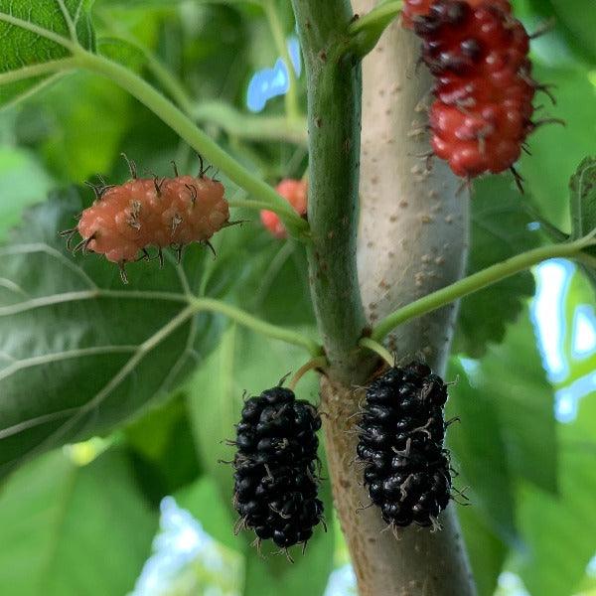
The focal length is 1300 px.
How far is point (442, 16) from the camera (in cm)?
17.0
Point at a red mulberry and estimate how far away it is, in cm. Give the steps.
Location: (152, 216)
Edge pixels: (65, 233), (225, 202)
Size in pixels = √((225 - 65)² + (233 - 202)²) = 163 px
Real size ≈ 2.4 cm
Depth = focal length × real size / size in pixels = 1300 × 2.4 / 163 = 19.1 cm
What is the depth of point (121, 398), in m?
0.261
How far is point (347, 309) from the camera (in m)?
0.206
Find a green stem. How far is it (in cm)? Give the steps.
Location: (194, 137)
Edge pixels: (78, 50), (307, 230)
Size in pixels = √((307 - 78)² + (230 - 50)²) = 291 px
Real size ≈ 4.4 cm
Depth = focal length × real size / size in pixels = 1300 × 4.4 / 291 = 19.7 cm
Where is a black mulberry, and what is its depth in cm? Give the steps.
Location: (406, 445)
Edge pixels: (402, 368), (408, 524)
Size in pixels = √((408 - 402)² + (524 - 368)²) = 156 px
Real size ≈ 2.4 cm
Depth = focal length × real size / size in pixels = 1300 × 2.4 / 156 = 20.0 cm
